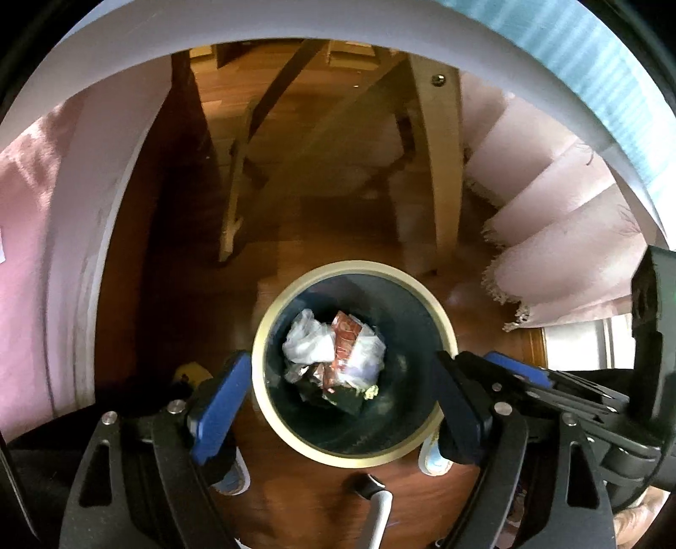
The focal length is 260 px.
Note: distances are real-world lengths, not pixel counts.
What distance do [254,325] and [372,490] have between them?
414mm

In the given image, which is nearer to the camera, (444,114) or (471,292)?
(444,114)

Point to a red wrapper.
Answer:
[344, 338]

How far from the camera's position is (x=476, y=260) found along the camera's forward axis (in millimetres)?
634

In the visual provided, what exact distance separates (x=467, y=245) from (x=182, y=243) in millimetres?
720

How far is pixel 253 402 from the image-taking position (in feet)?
1.50

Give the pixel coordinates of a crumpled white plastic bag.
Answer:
(308, 342)

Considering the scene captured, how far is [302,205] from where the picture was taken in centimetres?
59.8

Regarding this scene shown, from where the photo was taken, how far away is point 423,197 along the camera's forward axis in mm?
673

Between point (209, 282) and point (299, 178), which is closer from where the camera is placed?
point (299, 178)

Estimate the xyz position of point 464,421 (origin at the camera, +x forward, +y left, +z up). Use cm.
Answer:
(7.7, -4.6, -4.9)

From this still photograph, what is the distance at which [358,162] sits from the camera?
0.67 metres

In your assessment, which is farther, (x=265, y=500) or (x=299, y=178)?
(x=265, y=500)

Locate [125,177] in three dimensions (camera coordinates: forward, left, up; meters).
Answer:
(0.253, 0.301, 0.155)

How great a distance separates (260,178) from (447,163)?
50.8cm

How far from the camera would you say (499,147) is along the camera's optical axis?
0.48 meters

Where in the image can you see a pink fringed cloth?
(562,236)

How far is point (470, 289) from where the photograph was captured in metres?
0.61

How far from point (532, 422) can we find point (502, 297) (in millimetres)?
574

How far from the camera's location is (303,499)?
408 millimetres
